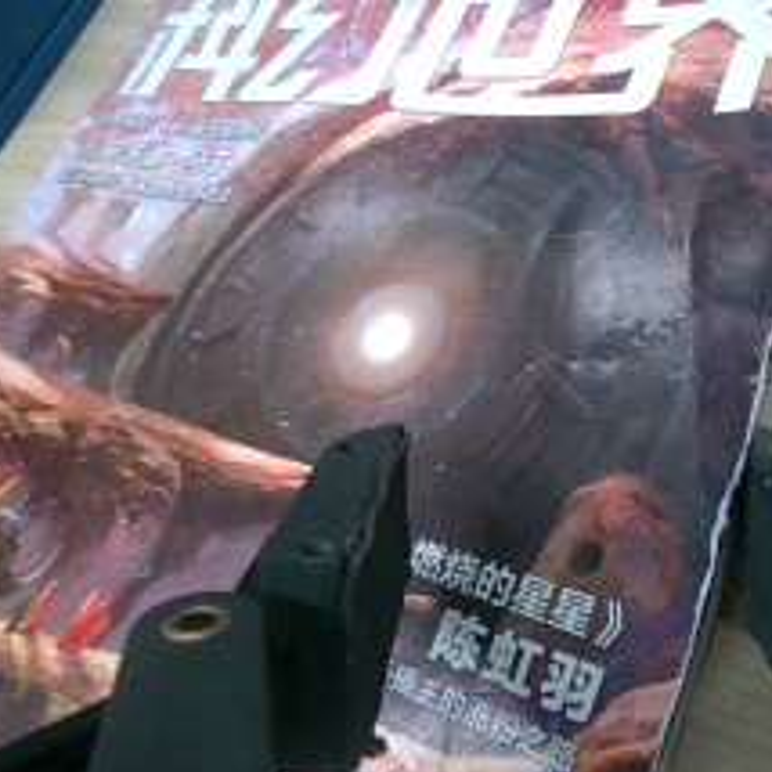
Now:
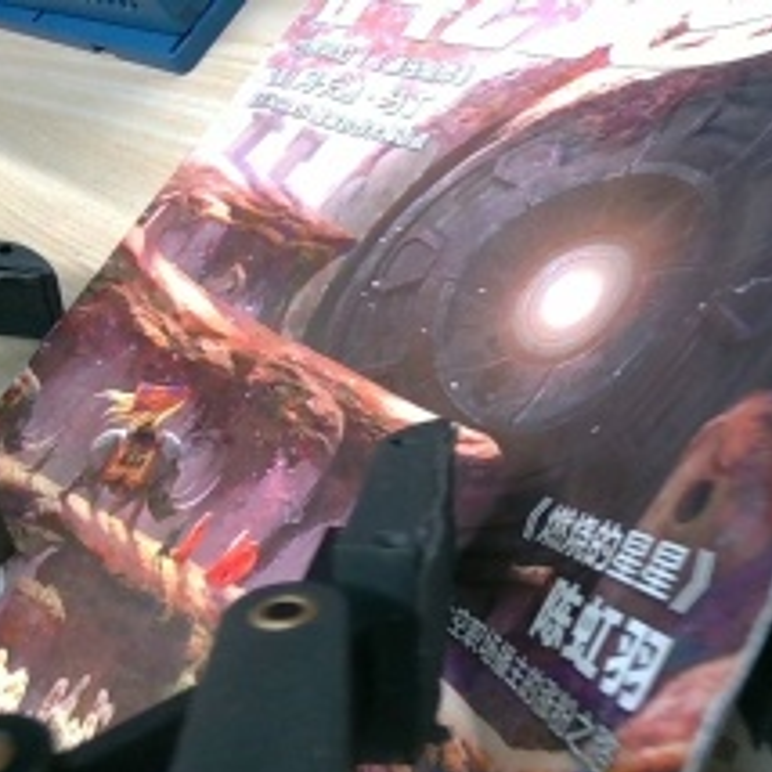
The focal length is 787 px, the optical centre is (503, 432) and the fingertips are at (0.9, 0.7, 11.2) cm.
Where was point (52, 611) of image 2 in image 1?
out of view
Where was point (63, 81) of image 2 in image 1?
out of view
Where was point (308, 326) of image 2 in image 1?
[134, 384]
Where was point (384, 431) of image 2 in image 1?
[222, 474]
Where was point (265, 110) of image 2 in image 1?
[75, 184]
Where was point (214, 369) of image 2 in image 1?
[46, 441]
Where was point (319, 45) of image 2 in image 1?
[122, 117]
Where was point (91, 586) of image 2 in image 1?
out of view
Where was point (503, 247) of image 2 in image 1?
[313, 288]
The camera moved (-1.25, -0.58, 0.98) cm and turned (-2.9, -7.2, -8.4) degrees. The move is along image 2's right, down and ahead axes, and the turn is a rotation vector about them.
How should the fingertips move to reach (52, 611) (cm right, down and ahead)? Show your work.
Match in image 1: out of view, so can't triangulate
Depth by eye ≈ 14.5 cm
Right of the camera = (x − centre x) × depth / focal length = (52 − 503) × 14.5 / 787 = -8.3 cm
Down from the camera = (y − centre y) × depth / focal length = (611 − 432) × 14.5 / 787 = 3.3 cm
From the fingertips = (right, down, depth) − fingertips = (-8.3, 3.3, 14.5) − (0.9, 0.7, 11.2) = (-9.2, 2.6, 3.3) cm
Between the fingers? no
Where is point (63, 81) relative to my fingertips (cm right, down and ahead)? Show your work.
Match in image 1: out of view, so can't triangulate
Depth by eye ≈ 24.4 cm
Right of the camera ≈ -13.8 cm
Down from the camera ≈ -11.0 cm
From the fingertips = (right, down, depth) − fingertips = (-13.8, -11.0, 24.4) − (0.9, 0.7, 11.2) = (-14.7, -11.7, 13.2) cm
Between the fingers? no
